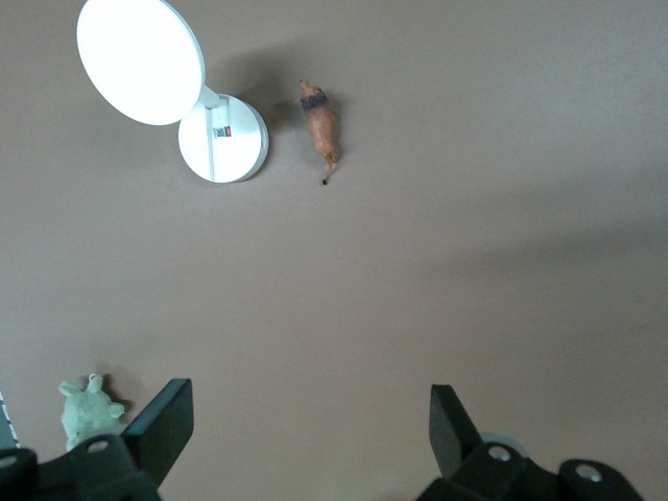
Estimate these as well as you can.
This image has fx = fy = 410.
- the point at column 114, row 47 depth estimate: 363 mm.
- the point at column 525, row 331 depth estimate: 581 mm.
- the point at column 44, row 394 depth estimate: 703 mm.
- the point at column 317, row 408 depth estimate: 646 mm.
